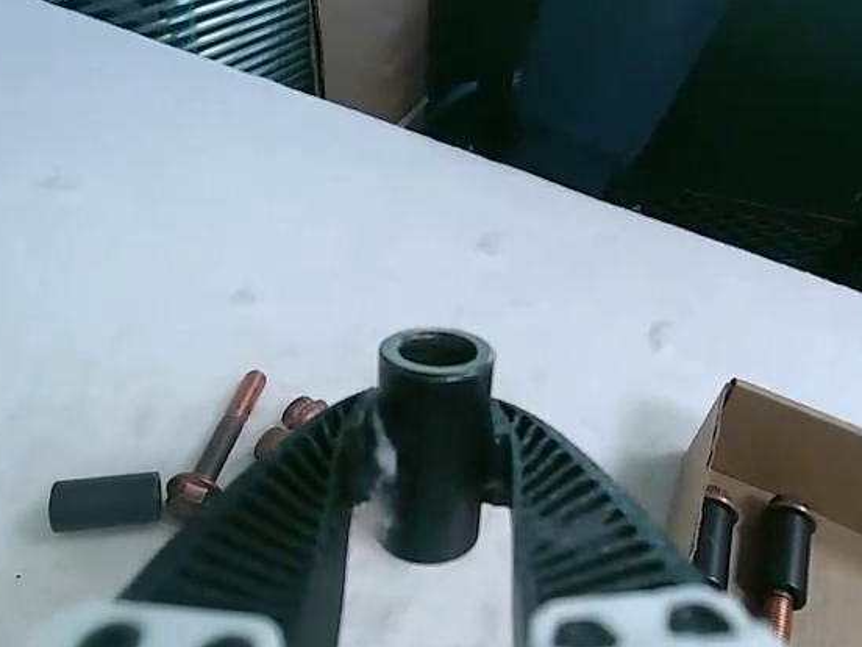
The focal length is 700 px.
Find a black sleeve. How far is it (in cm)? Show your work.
Position in the image: (431, 441)
Edges: (438, 328), (438, 563)
Apparent size = 563 - 328 = 235 px
Physical size ~ 4.3 cm
Distance from the camera = focal length * physical size / apparent size = 700 * 4.3 / 235 = 12.8 cm
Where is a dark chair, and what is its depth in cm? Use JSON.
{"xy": [795, 96], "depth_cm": 65.0}
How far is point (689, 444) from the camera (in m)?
0.34
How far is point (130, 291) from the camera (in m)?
0.36
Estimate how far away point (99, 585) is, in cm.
24.3
